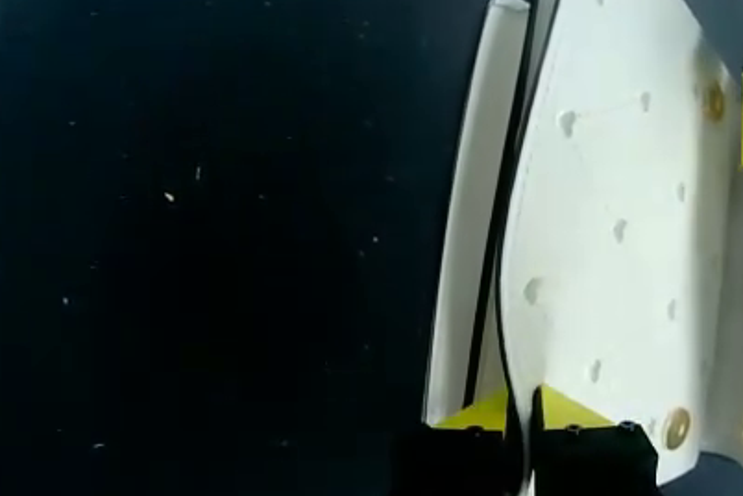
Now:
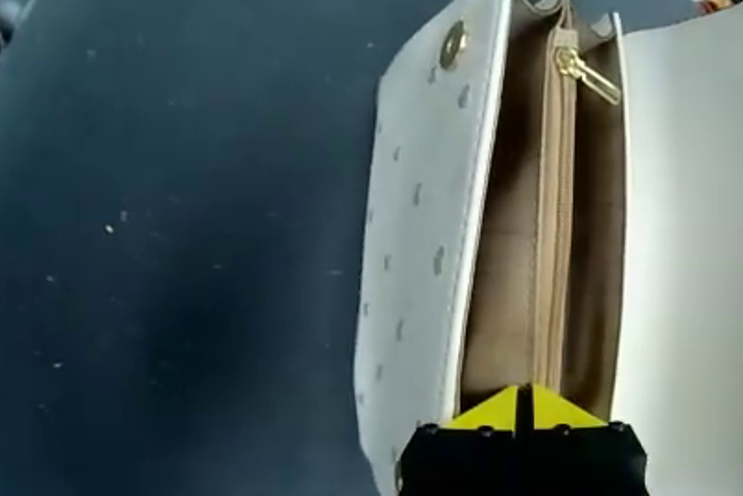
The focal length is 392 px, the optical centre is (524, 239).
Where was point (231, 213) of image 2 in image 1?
[392, 157]
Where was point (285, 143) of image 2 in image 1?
[454, 63]
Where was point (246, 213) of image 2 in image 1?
[415, 156]
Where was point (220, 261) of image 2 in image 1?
[382, 230]
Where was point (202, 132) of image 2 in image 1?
[330, 42]
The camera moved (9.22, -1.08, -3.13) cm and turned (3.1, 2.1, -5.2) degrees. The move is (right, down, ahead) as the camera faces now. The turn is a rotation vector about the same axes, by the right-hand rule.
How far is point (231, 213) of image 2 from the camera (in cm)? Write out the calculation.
Match in image 1: (392, 157)
Lens distortion: too large to triangulate
Estimated depth ≈ 14.3 cm
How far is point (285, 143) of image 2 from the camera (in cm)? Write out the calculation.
Match in image 1: (454, 63)
Lens distortion: too large to triangulate
Estimated depth ≈ 16.1 cm
